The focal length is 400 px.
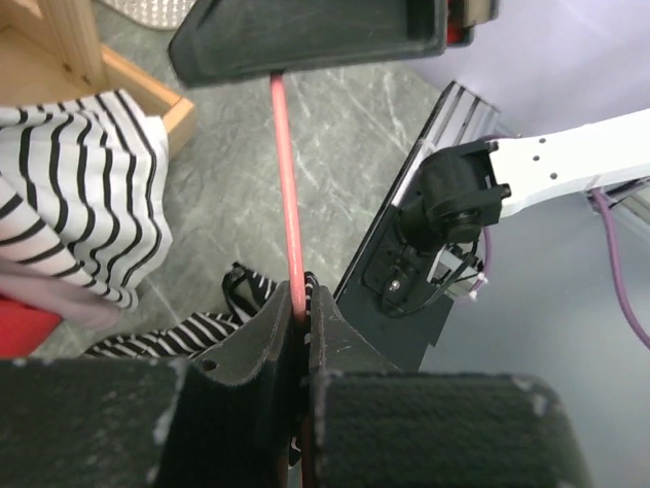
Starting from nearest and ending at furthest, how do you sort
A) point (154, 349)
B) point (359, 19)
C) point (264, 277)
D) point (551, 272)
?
point (359, 19)
point (154, 349)
point (264, 277)
point (551, 272)

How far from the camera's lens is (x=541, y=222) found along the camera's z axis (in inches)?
23.31

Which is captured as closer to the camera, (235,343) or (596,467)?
(235,343)

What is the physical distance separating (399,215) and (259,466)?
1.454ft

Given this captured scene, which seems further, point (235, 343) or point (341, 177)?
point (341, 177)

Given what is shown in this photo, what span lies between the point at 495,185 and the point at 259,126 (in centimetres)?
28.2

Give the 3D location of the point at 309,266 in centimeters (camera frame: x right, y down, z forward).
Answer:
(-1.8, 2.4, 44.6)

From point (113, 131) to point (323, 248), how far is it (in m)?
0.241

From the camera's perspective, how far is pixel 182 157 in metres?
0.443

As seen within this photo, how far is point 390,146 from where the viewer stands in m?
0.548

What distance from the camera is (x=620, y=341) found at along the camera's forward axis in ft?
1.834

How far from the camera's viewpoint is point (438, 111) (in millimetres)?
605

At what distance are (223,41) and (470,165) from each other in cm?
30.5

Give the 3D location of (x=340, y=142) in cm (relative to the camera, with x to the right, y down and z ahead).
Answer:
(2.1, -13.1, 52.3)

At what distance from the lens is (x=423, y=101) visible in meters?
0.604

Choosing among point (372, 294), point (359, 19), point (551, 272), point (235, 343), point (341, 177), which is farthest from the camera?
point (551, 272)

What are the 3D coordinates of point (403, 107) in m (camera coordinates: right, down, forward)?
(0.114, -0.198, 0.585)

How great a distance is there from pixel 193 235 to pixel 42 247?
16.9 cm

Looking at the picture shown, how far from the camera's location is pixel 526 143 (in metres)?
0.362

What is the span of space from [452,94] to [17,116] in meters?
0.560

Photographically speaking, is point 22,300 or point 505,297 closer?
point 22,300

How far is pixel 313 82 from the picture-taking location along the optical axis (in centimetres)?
54.5

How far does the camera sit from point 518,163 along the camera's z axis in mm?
360
